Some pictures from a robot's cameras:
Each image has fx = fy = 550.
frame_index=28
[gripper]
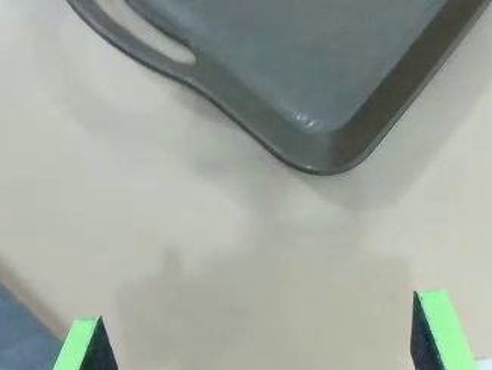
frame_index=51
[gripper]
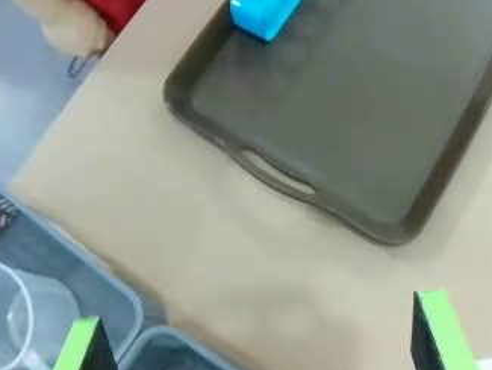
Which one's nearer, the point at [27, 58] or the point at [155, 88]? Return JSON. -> {"value": "point at [155, 88]"}
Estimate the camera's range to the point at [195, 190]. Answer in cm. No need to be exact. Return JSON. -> {"value_cm": 54}
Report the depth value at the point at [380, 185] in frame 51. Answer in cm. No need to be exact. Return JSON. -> {"value_cm": 52}
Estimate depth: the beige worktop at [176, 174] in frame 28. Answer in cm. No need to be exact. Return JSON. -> {"value_cm": 30}
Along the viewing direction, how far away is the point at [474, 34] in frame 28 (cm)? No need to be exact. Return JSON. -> {"value_cm": 29}
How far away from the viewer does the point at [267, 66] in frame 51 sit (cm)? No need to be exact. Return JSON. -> {"value_cm": 56}
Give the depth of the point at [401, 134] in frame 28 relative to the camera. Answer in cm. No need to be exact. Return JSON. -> {"value_cm": 30}
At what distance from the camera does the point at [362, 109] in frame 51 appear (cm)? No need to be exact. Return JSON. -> {"value_cm": 54}
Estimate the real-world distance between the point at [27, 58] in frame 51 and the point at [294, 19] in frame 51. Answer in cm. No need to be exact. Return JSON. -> {"value_cm": 135}
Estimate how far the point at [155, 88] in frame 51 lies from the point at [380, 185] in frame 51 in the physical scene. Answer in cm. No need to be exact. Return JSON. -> {"value_cm": 25}
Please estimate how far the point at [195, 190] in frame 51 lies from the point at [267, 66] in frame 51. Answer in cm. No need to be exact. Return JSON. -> {"value_cm": 15}
